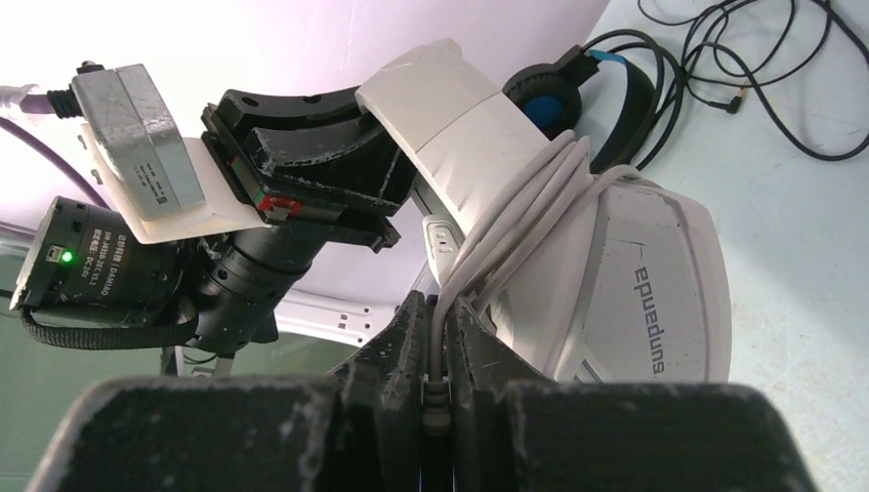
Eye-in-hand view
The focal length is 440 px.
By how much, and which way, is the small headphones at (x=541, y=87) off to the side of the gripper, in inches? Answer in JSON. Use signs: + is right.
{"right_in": 4.8}
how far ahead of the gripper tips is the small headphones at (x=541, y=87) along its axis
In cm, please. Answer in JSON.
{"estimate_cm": 38.8}
